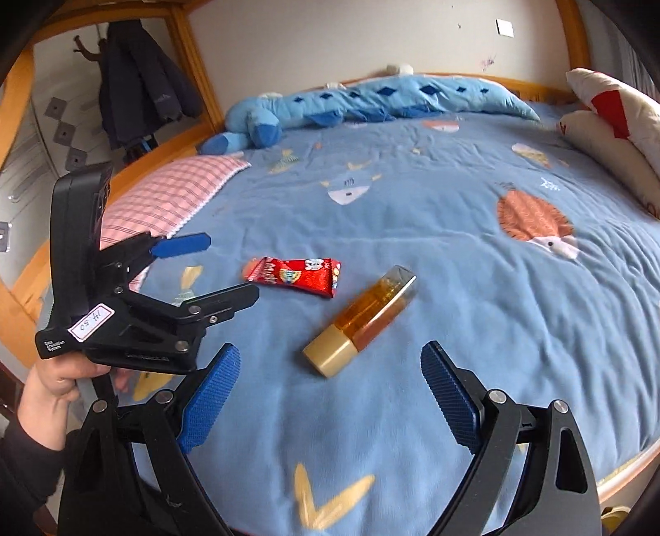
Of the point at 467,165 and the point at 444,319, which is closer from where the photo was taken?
the point at 444,319

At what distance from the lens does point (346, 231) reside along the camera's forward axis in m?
0.356

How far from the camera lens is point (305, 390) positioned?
20.4cm

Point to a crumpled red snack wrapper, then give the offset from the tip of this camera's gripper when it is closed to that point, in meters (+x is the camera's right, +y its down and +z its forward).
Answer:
(295,276), offset (-0.038, -0.037, 0.148)

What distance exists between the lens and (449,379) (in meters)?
0.083

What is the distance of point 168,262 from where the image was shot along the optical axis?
401 millimetres

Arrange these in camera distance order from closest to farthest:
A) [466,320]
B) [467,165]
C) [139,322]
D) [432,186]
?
[139,322] < [466,320] < [432,186] < [467,165]

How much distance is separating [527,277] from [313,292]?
24.4cm

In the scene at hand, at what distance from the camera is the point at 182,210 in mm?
516

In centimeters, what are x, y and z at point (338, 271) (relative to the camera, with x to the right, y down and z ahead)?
(1.1, -0.7, 28.5)

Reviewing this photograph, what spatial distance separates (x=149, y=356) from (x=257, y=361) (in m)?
0.143

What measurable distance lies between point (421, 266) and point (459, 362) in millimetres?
117

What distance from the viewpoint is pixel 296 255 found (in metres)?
0.344

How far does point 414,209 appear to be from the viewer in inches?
14.13

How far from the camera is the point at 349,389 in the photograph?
0.195 metres

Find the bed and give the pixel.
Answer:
[453, 205]

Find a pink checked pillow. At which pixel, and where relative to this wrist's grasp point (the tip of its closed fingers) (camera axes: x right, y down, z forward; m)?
(165, 198), offset (-0.404, -0.230, 0.381)

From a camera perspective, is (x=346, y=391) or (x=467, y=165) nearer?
(x=346, y=391)

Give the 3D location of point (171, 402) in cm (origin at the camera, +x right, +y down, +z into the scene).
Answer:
(-5.2, 4.2, 6.5)

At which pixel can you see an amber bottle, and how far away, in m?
(363, 319), 0.212 m

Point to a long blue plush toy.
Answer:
(371, 98)

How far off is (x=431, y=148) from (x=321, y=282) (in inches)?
19.88
